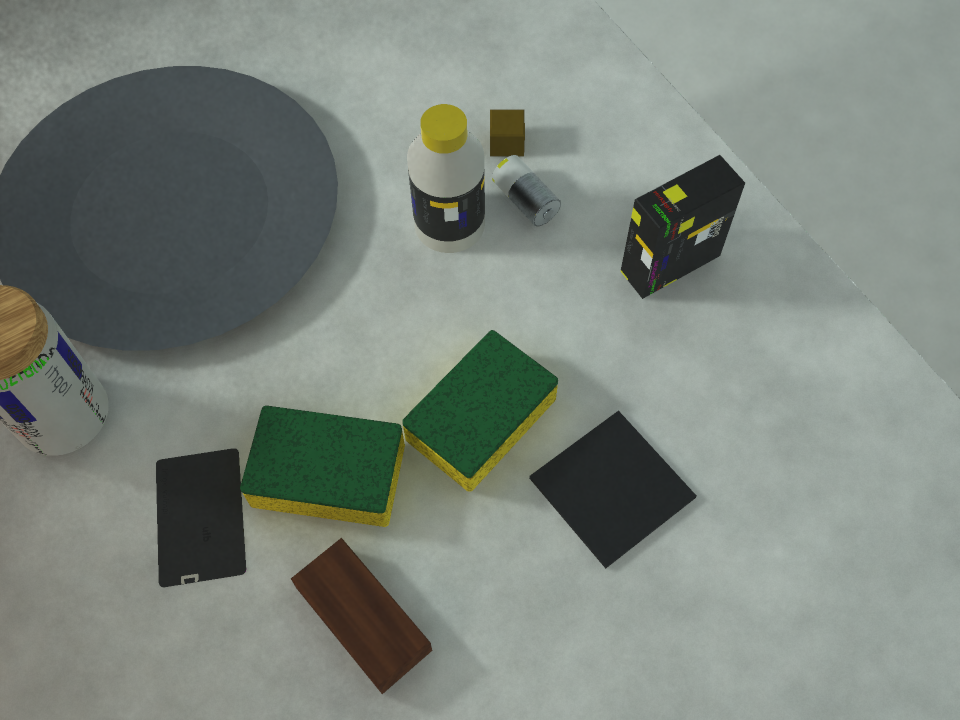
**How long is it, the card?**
around 84 mm

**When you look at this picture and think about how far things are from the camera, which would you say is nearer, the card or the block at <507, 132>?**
The card is nearer.

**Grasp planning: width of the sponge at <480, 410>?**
63 mm, roughly.

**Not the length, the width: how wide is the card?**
I'd estimate 55 mm.

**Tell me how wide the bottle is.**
50 mm wide.

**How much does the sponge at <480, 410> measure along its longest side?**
It comes to about 93 mm.

